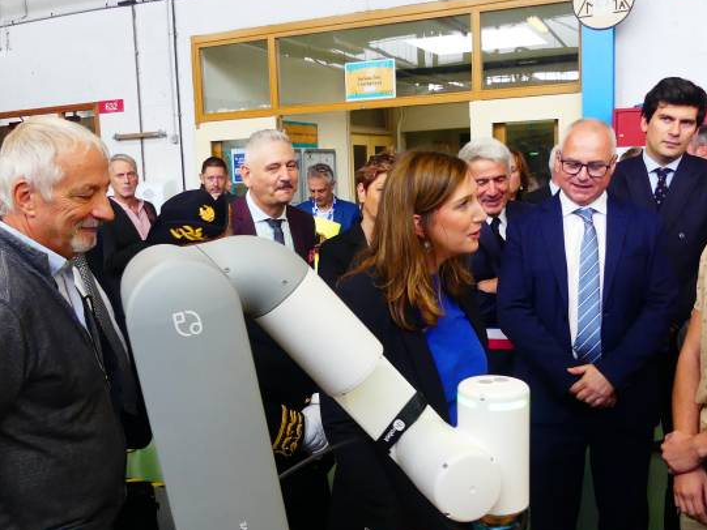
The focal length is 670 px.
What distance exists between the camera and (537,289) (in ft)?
6.47

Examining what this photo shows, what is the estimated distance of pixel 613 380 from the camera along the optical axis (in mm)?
1829

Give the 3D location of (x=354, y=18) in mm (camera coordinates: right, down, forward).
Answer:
(5, -1840, 5005)

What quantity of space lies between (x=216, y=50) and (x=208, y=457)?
5486mm

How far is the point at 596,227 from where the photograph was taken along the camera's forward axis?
196 centimetres

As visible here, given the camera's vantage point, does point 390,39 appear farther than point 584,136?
Yes

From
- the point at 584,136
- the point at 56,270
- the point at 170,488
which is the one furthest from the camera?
the point at 584,136

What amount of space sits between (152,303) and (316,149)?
19.9 feet

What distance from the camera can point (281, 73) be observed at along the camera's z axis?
5.41 m

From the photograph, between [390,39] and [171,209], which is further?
[390,39]

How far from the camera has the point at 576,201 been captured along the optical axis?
6.46ft

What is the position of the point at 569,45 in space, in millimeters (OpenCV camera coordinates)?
(1446, -1482, 4603)

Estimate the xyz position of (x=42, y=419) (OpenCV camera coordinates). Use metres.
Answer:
(-0.52, 0.26, 1.07)

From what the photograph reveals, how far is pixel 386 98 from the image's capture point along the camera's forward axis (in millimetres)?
5160

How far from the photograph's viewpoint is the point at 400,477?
4.14 feet

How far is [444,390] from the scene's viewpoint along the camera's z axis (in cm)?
132

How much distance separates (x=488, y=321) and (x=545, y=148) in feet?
9.51

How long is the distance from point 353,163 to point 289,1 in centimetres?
248

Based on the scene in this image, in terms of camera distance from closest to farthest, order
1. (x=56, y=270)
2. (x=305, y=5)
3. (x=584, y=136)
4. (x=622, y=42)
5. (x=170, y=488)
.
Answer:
1. (x=170, y=488)
2. (x=56, y=270)
3. (x=584, y=136)
4. (x=622, y=42)
5. (x=305, y=5)

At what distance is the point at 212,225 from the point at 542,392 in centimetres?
113

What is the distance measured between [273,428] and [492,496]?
78 centimetres

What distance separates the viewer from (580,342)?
6.36ft

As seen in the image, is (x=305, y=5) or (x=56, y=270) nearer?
(x=56, y=270)
